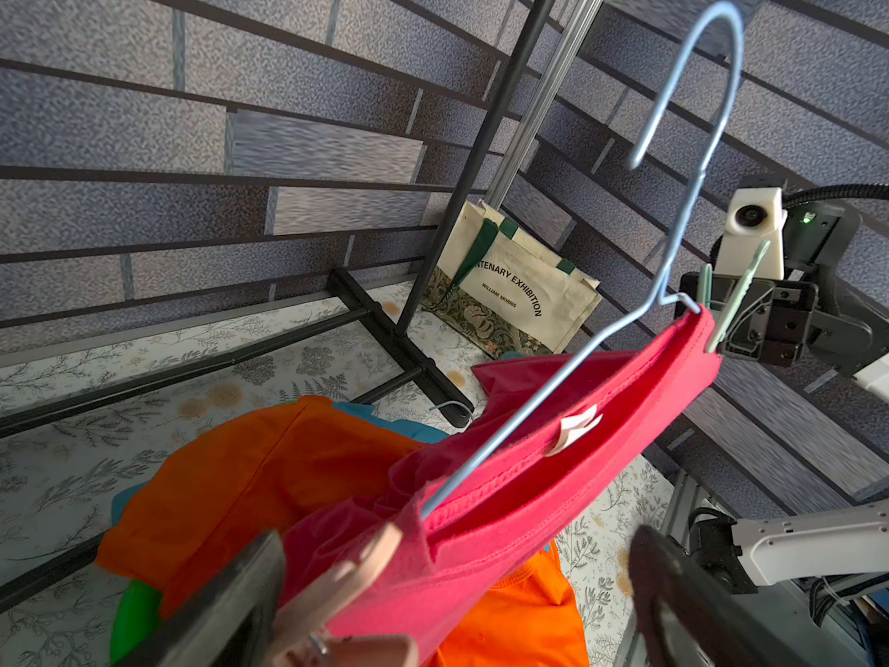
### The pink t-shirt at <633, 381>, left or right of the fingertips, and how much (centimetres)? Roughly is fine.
right: 10 cm

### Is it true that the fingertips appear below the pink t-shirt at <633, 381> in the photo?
yes

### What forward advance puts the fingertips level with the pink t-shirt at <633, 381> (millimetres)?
113 mm

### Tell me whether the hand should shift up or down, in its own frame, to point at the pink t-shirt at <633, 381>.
down

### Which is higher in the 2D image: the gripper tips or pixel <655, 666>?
the gripper tips

